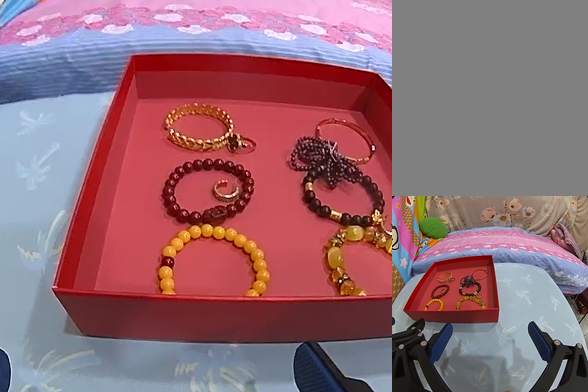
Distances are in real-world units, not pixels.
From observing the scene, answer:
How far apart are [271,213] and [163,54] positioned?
6.80 inches

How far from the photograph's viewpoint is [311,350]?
0.309 feet

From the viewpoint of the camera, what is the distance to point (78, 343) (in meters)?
0.16

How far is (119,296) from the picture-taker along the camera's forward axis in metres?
0.13

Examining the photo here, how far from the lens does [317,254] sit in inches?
8.01

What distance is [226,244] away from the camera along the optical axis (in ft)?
0.68

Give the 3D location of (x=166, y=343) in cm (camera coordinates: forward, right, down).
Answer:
(16.2, -1.4, 7.3)

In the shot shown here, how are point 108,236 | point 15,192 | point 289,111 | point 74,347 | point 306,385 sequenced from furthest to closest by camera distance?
point 289,111, point 15,192, point 108,236, point 74,347, point 306,385

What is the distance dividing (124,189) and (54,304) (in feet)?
0.31

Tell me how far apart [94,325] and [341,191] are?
19.4cm

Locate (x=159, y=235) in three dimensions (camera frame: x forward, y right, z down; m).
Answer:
(0.210, -0.022, 0.024)

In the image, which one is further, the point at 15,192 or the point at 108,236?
the point at 15,192

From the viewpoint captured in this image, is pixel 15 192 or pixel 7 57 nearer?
pixel 15 192

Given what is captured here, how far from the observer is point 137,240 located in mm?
207

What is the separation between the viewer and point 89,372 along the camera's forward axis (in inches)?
5.88

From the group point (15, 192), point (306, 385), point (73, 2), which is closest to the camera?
point (306, 385)

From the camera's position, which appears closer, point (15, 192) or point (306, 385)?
point (306, 385)

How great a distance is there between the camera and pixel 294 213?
22.7 centimetres

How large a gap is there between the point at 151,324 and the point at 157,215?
88 millimetres

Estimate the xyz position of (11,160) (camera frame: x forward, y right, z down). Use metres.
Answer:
(0.268, -0.156, -0.034)

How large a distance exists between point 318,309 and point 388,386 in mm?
74

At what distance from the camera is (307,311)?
0.443ft

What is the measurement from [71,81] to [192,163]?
0.22 m
